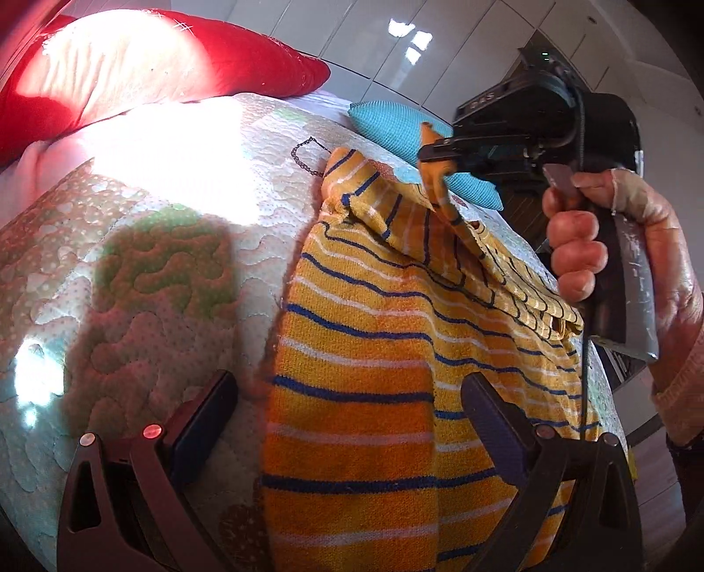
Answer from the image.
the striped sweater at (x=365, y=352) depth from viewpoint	13.8 centimeters.
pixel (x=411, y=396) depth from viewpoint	11.8 centimeters.
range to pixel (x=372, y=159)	43.1 centimeters.
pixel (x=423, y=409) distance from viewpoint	11.2 centimeters.
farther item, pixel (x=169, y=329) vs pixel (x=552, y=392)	Pixel (x=552, y=392).
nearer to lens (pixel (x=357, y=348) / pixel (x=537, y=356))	Pixel (x=357, y=348).
